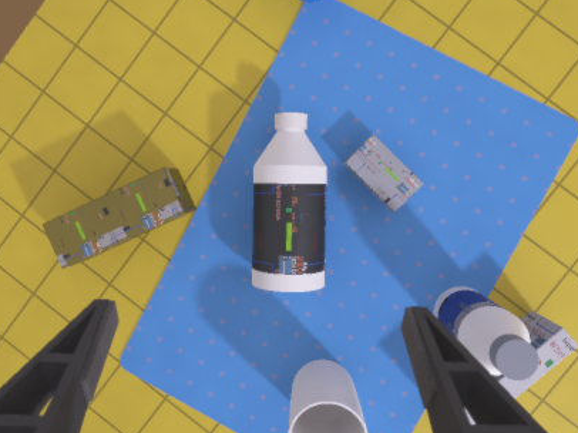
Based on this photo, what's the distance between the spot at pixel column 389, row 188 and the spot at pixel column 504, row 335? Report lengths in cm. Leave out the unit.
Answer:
16
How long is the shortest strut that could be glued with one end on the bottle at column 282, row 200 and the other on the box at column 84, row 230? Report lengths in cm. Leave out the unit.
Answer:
6
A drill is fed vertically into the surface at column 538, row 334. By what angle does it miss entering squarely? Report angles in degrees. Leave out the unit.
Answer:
90
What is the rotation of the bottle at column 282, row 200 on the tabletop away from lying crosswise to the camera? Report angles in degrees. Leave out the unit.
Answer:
89
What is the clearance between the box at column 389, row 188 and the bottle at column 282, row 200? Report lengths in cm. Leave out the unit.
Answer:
2
